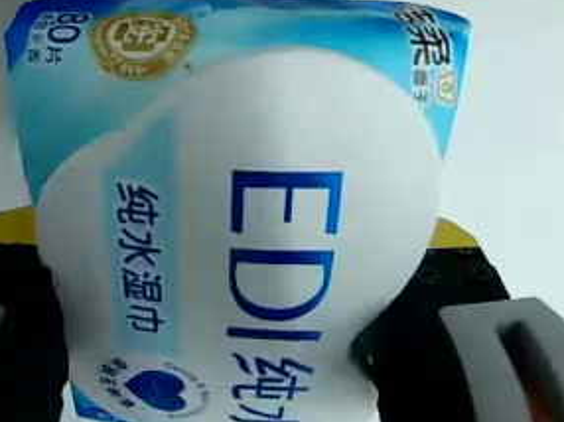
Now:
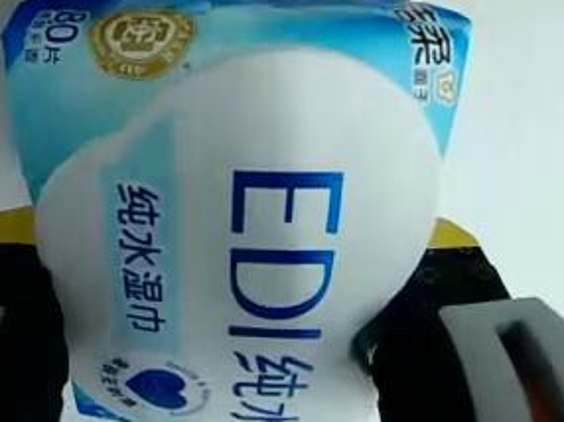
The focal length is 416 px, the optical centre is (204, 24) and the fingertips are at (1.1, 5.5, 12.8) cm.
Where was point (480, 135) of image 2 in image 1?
[474, 134]
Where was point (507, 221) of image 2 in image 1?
[502, 218]
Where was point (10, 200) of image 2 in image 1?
[11, 198]
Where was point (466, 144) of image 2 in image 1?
[462, 144]
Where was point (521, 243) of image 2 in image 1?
[516, 240]
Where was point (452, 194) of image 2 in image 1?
[450, 193]
